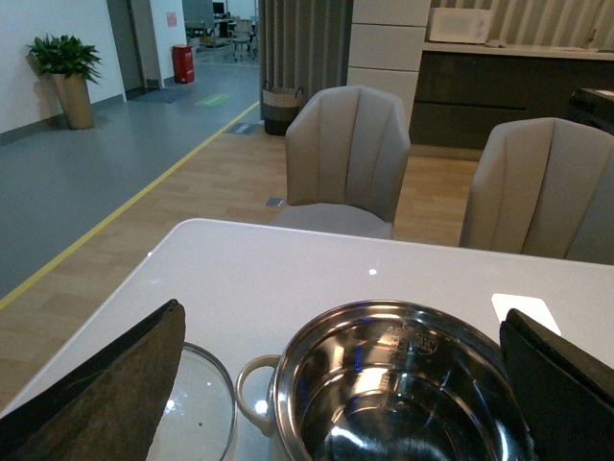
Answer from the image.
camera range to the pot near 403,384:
42.7cm
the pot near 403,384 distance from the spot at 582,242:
102.7cm
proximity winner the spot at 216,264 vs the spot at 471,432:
the spot at 471,432
